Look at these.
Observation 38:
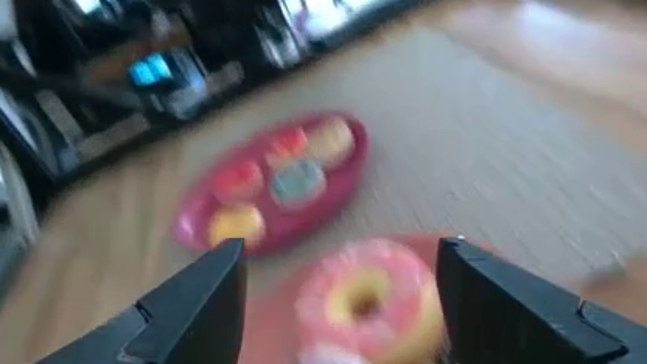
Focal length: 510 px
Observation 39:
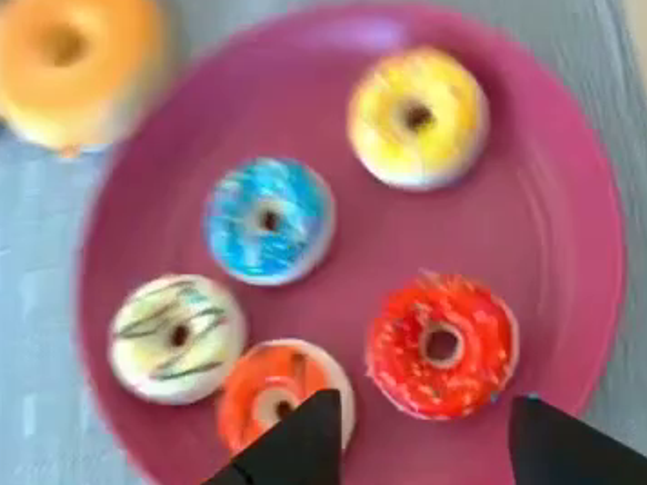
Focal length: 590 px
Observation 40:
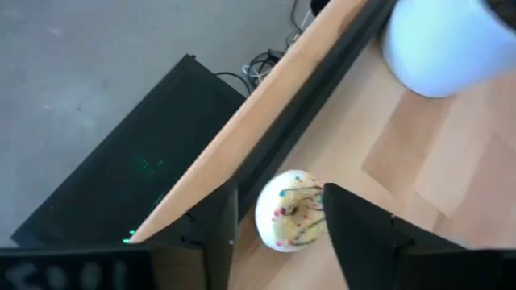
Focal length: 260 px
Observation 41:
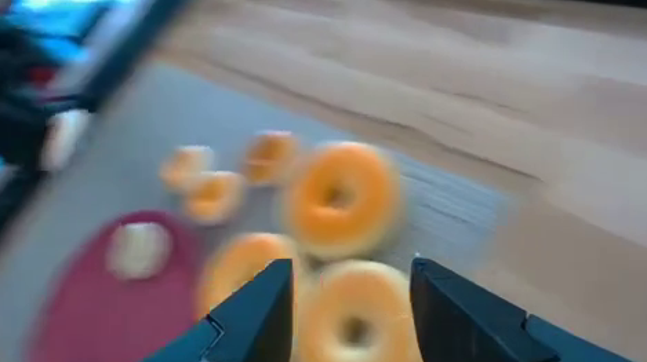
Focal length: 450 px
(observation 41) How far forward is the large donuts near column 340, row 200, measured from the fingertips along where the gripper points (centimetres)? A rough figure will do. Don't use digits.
eighteen centimetres

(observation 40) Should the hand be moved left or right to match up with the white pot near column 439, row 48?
right

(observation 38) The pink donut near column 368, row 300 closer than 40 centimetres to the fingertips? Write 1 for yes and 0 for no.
1

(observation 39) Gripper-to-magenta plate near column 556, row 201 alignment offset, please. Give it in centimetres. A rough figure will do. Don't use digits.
right five centimetres, then up two centimetres

